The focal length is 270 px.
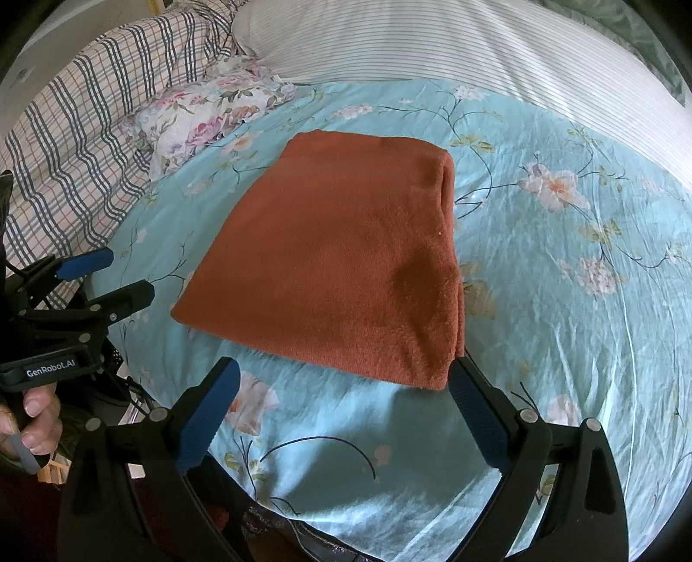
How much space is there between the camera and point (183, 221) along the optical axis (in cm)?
34.8

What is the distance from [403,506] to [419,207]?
0.219 meters

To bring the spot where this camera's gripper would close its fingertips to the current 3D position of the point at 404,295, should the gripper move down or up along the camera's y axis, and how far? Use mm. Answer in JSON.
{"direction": "up", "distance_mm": 30}

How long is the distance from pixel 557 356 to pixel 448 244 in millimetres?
117

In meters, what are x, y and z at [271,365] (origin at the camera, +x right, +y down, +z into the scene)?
(-0.054, 0.061, 0.192)

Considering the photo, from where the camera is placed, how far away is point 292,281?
19.7 cm

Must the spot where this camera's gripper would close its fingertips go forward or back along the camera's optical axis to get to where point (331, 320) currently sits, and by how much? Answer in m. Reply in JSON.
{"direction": "forward", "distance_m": 0.047}

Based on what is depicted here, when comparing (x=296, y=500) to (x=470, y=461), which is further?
(x=296, y=500)

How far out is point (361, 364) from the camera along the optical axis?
0.161m

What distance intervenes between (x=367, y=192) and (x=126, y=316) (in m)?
0.224

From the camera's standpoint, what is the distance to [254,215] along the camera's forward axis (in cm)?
25.2

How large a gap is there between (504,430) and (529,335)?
0.416ft

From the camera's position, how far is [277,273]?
0.204 m

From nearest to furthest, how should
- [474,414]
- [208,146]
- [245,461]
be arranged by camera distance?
[474,414] < [245,461] < [208,146]

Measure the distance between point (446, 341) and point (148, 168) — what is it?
714 millimetres

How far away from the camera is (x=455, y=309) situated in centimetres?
15.7

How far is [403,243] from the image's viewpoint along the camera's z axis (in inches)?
7.65

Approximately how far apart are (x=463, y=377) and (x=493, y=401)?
0.021 m

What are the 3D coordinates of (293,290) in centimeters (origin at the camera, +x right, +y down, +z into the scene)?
(-3.6, 0.4, 19.3)

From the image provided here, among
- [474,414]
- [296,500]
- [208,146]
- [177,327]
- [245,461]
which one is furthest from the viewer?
[208,146]

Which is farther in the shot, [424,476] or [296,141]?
[296,141]

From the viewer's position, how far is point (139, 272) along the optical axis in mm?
301

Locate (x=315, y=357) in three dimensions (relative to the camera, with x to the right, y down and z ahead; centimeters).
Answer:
(-1.8, 4.7, 17.0)

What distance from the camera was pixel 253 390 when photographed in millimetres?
184

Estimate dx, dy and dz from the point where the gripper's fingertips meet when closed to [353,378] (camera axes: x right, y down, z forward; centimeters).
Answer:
(0.7, 2.8, 4.8)

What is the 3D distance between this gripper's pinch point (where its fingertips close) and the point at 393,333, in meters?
0.048

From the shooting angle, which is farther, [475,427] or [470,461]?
[470,461]
